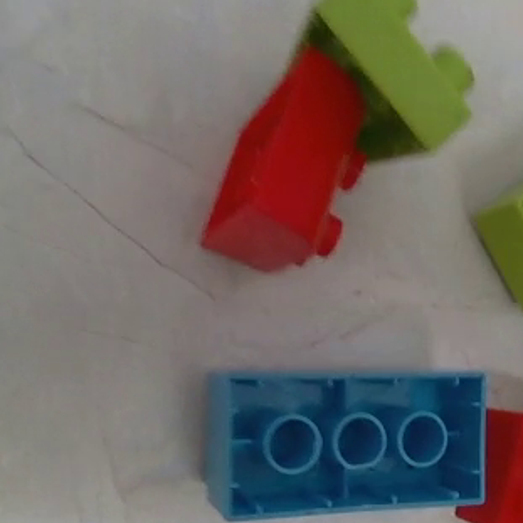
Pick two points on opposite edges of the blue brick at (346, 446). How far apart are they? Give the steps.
Physical size ≈ 3.0 cm
Edge pixels: (346, 374), (346, 510)
Size in pixels = 510 - 374 = 136 px
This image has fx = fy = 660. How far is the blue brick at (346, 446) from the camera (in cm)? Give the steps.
Depth = focal length * physical size / size in pixels = 660 * 3.0 / 136 = 14.6 cm
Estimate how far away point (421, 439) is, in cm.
15.8
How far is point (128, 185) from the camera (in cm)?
15.5
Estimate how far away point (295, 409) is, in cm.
15.0
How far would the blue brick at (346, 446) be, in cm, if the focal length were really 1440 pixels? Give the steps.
Depth = focal length * physical size / size in pixels = 1440 * 3.0 / 136 = 31.8 cm
